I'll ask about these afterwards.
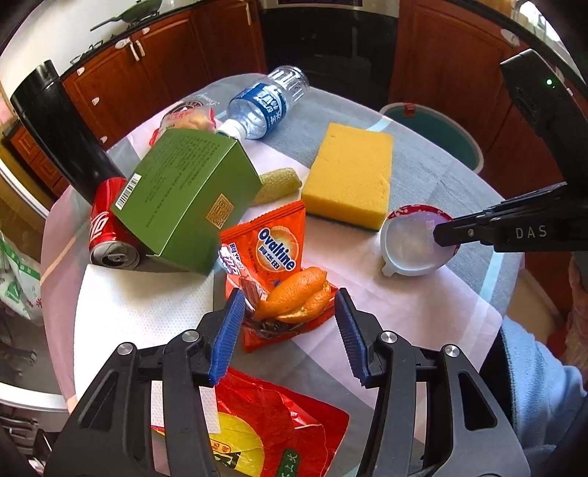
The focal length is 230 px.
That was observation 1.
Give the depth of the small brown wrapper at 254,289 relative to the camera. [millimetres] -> About 135 mm from the camera.
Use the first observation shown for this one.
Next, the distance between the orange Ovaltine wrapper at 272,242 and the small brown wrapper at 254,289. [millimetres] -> They're about 36 mm apart.
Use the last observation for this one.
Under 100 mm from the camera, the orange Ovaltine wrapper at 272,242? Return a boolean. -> false
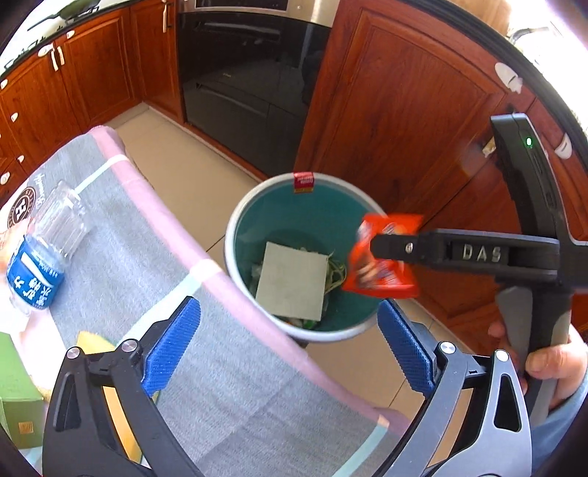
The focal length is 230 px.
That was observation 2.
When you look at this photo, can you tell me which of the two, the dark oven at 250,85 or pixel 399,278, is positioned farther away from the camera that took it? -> The dark oven at 250,85 is the more distant one.
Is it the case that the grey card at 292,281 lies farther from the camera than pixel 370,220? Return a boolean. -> true
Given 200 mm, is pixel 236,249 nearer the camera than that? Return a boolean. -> false
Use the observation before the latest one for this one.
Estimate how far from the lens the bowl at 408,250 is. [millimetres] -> Depth: 157 mm.
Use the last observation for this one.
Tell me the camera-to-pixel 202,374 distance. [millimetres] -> The camera is 139 mm from pixel 202,374.
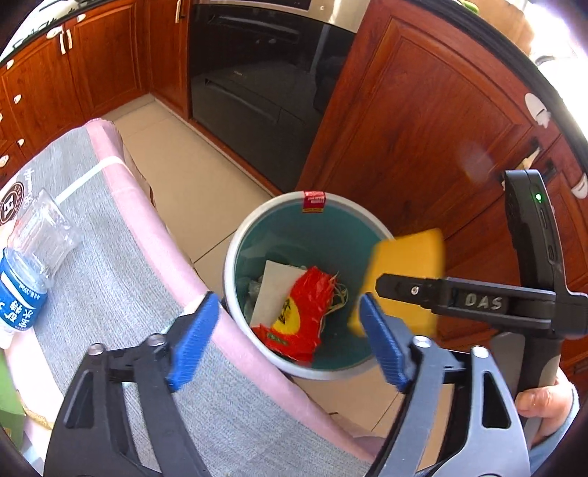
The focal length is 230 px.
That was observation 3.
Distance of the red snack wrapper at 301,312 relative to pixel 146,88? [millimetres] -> About 1385 mm.
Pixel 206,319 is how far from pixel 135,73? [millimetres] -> About 1383 mm.
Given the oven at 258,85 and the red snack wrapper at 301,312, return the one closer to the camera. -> The red snack wrapper is closest.
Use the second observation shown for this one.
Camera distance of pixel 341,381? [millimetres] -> The depth is 576 mm.
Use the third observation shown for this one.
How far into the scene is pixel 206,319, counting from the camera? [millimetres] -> It's 92 mm away.
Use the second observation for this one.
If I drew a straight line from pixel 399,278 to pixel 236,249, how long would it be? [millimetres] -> Around 199 mm, point to point.
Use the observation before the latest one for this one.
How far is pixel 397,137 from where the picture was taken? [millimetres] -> Close to 373 mm.
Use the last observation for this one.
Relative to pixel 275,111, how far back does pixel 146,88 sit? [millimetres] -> Looks like 375 mm.
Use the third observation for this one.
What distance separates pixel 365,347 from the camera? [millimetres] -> Somewhere near 261 mm.
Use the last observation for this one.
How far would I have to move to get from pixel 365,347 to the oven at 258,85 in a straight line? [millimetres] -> Around 615 mm, point to point.
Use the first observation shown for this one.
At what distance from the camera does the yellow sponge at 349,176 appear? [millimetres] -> Somewhere near 183 mm.
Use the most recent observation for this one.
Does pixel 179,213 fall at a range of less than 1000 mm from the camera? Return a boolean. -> true
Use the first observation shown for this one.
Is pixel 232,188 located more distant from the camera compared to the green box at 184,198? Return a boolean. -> true
